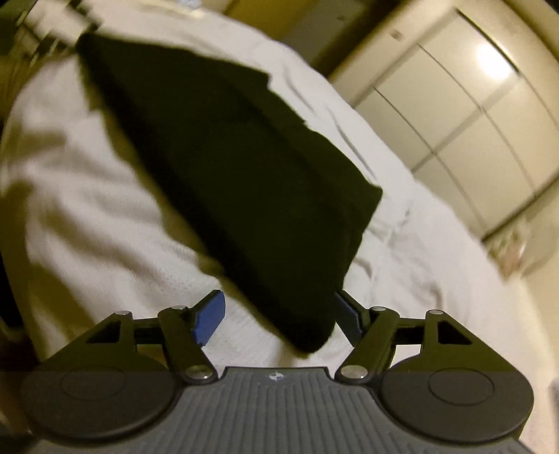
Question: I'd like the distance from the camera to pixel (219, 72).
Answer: Around 0.333 m

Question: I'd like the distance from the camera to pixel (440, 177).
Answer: Around 1.847 m

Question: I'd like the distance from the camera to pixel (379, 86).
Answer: Around 1.863 m

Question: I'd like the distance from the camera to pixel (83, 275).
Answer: Around 0.116 m

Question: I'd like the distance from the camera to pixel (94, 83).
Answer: Around 0.188 m

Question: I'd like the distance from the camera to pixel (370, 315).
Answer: Around 0.094 m

